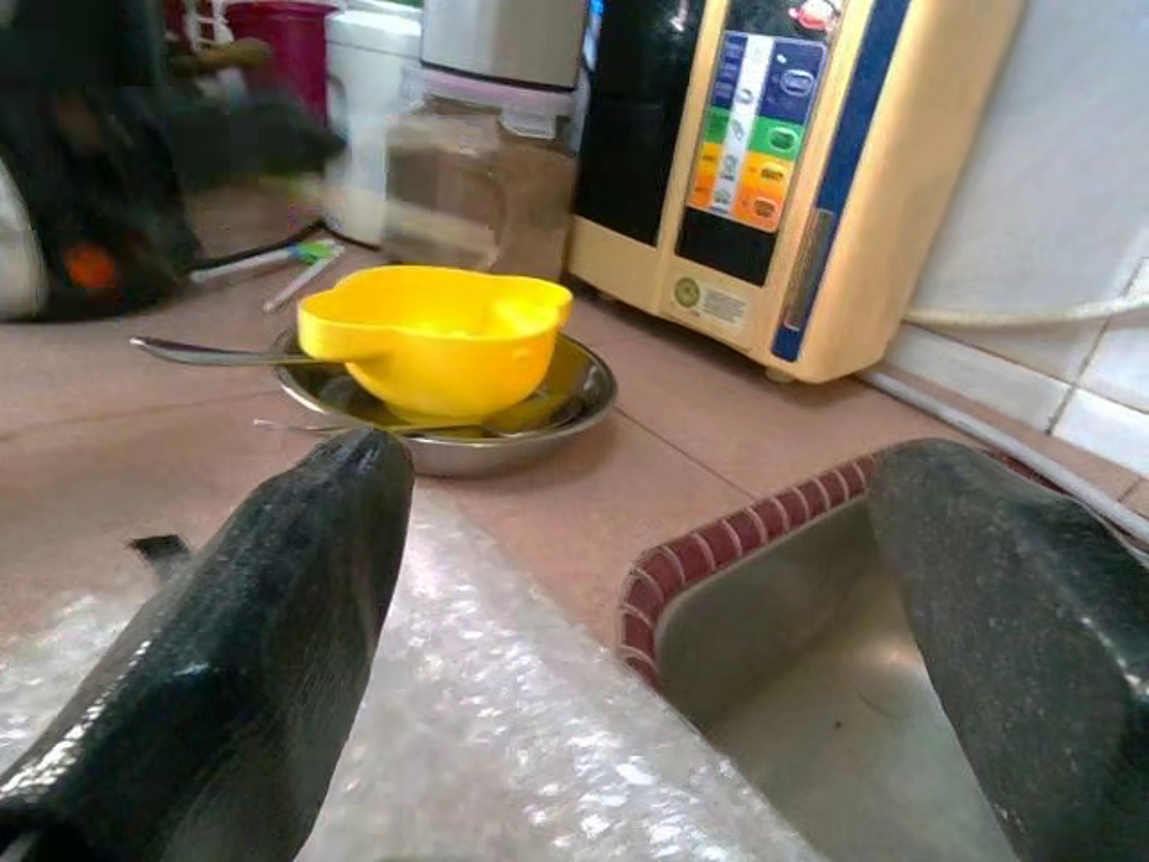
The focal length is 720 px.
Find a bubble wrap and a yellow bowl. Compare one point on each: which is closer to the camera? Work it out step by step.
Bubble wrap: pixel (505, 744), depth ≈ 16.1 cm
Yellow bowl: pixel (449, 345), depth ≈ 30.1 cm
Comparison: 16.1 < 30.1
Answer: bubble wrap
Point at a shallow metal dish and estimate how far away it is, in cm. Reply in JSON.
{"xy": [460, 453], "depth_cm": 30.2}
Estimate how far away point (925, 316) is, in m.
0.518
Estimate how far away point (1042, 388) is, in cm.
47.6
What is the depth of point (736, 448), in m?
0.387
